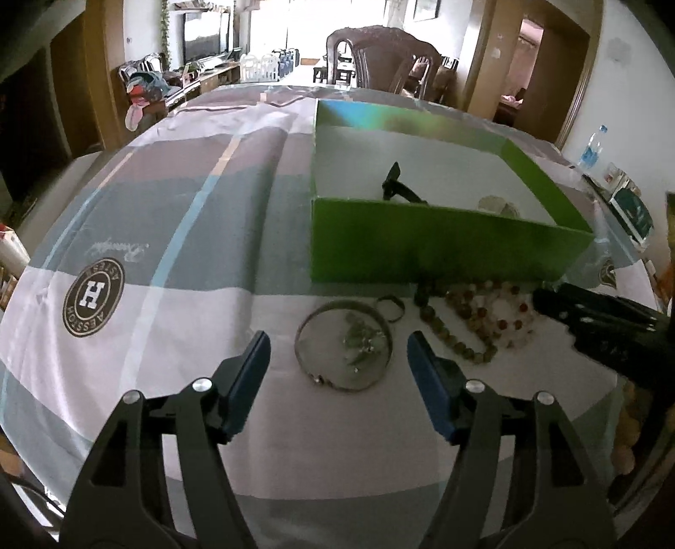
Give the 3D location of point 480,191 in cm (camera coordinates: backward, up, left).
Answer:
(-27.0, 9.2, -17.3)

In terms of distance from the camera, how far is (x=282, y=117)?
38.8 centimetres

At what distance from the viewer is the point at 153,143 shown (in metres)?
0.328

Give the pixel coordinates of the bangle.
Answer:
(344, 352)

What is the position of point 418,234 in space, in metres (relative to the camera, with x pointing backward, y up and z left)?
(-0.153, 0.020, -0.050)

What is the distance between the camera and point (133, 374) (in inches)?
4.84

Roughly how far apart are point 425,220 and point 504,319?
11.9 cm

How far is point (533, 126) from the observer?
7.062 feet

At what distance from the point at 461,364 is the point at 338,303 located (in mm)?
97

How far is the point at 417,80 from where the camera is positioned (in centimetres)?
223.7

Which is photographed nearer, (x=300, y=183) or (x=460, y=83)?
(x=300, y=183)

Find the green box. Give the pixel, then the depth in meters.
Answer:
(443, 250), 0.166 meters

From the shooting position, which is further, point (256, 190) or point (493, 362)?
point (256, 190)

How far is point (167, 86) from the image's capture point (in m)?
1.883

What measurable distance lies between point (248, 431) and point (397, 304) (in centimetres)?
13.1

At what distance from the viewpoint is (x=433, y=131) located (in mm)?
291

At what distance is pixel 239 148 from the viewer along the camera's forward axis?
30.9 centimetres

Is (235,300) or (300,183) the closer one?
(235,300)

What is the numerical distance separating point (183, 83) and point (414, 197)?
3.558 m
